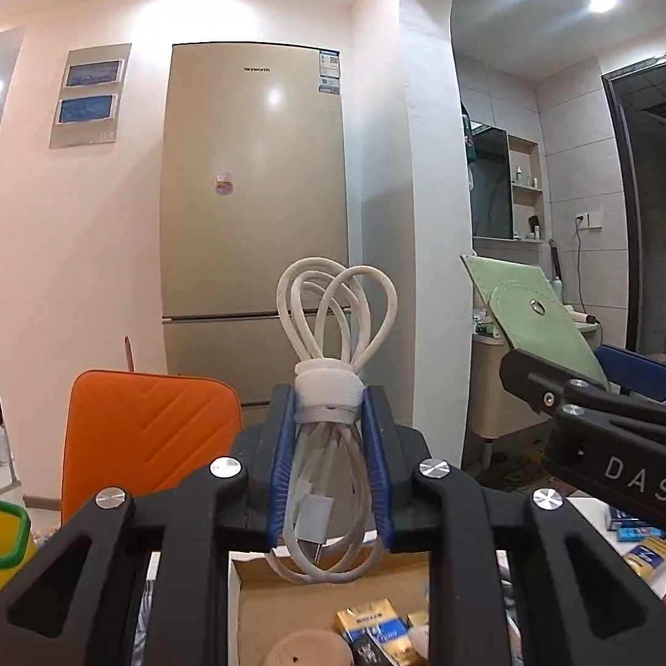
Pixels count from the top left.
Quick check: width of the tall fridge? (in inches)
Just about 20.4 inches.

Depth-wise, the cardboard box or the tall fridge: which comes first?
The cardboard box is closest.

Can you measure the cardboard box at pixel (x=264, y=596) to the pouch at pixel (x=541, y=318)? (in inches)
Looks like 14.5 inches.

